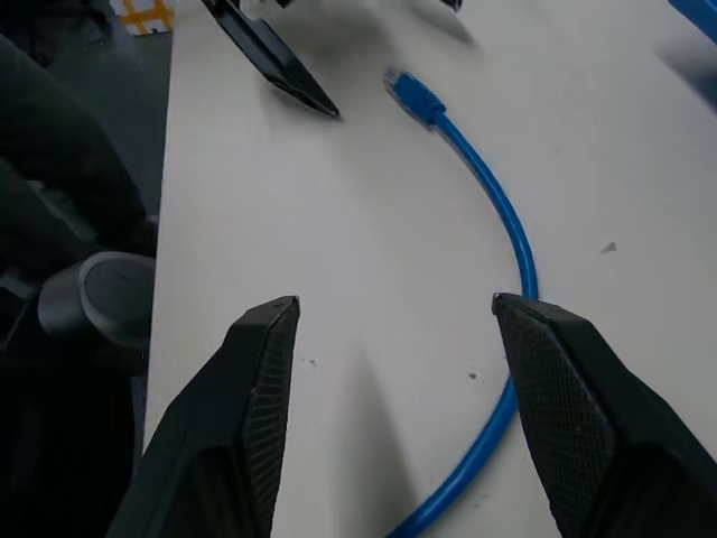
* **d_depth(pixel [106, 204], pixel [490, 154]):** 27.7 inches
* **pixel [545, 296] observed depth:** 5.7 inches
* **nearer item, pixel [117, 355] vs pixel [603, 378]:** pixel [603, 378]
